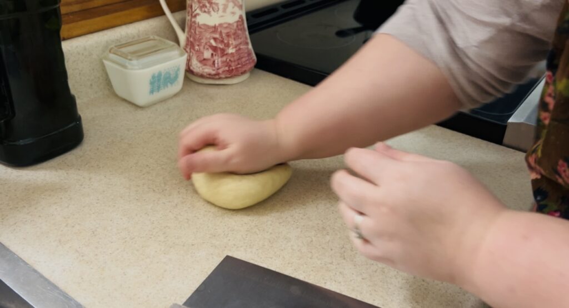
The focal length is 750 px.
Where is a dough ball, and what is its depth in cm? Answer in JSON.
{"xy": [240, 186], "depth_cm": 91.4}
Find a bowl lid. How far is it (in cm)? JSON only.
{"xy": [144, 52], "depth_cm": 114.5}
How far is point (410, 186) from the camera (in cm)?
74.6
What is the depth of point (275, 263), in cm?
84.5
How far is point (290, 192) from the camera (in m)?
0.97
